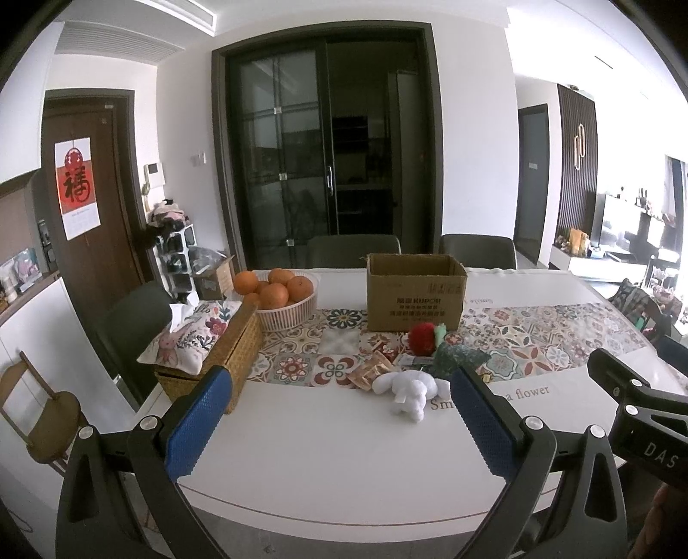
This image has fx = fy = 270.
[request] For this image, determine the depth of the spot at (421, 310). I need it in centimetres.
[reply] About 60.4 cm.
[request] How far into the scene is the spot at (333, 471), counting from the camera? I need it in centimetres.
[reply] 33.6 cm, roughly.
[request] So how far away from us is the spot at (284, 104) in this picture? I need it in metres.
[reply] About 1.476 m.
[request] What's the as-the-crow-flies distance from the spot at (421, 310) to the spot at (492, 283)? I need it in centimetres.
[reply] ~43.4 cm
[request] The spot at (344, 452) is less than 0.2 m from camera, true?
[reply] No
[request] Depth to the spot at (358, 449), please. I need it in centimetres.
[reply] Looks like 36.8 cm.
